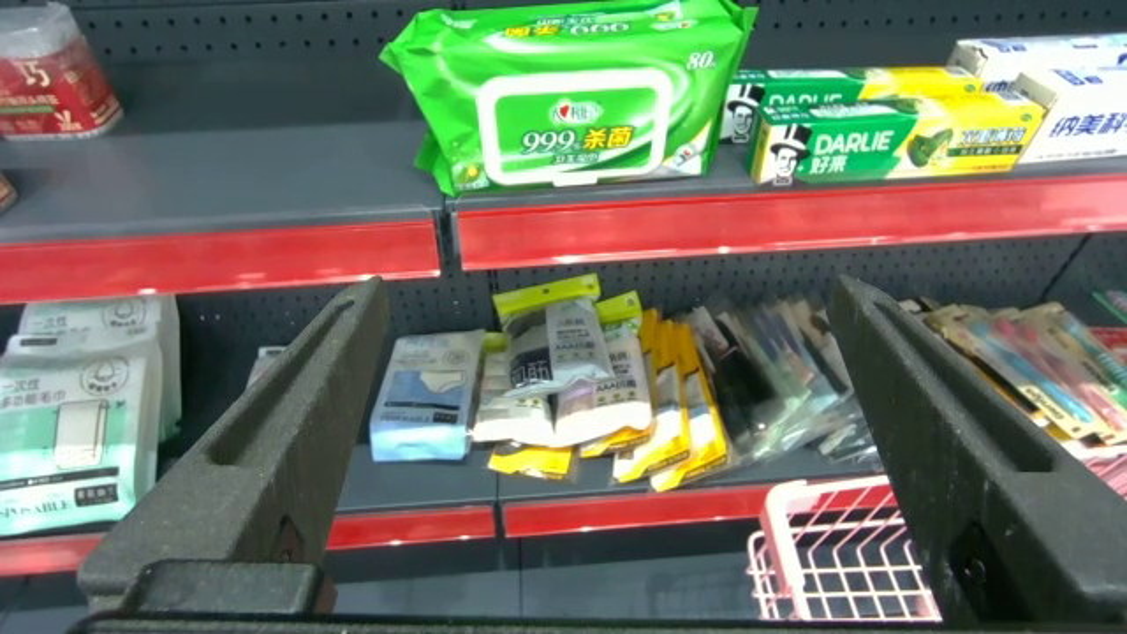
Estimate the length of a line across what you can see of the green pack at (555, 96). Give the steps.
Real span ≈ 18.0 cm
Endpoints: (420, 104), (726, 87)
Apparent span = √((726 - 420)² + (104 - 87)²) = 306 px
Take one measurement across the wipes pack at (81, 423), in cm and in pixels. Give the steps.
Real span ≈ 22.0 cm
Endpoints: (81, 331), (81, 523)
Apparent span = 523 - 331 = 192 px
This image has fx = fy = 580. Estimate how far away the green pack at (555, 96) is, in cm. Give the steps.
Distance = focal length · real span / apparent span = 580 · 18.0 / 306 = 34.1 cm
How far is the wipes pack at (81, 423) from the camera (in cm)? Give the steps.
Distance = focal length · real span / apparent span = 580 · 22.0 / 192 = 66.5 cm
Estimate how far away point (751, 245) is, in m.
0.385
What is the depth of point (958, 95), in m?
0.385
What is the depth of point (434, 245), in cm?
38.4
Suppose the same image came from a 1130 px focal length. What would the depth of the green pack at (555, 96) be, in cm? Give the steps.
Distance = focal length · real span / apparent span = 1130 · 18.0 / 306 = 66.5 cm
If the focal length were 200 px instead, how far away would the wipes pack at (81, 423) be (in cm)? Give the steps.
Distance = focal length · real span / apparent span = 200 · 22.0 / 192 = 22.9 cm
